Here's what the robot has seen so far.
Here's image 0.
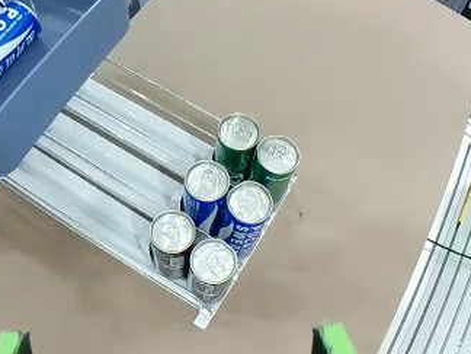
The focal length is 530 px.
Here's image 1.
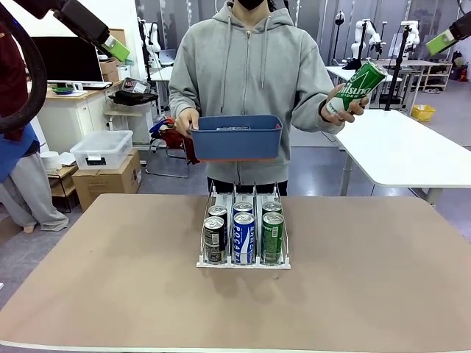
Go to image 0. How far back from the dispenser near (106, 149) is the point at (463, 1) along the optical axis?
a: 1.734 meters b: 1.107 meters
b
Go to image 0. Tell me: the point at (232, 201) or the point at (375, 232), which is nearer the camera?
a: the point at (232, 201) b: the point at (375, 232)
a
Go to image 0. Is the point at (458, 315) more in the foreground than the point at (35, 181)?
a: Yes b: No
b
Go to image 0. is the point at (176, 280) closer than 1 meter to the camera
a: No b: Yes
b
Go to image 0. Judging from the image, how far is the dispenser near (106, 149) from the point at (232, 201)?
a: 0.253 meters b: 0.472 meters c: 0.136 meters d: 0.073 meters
a
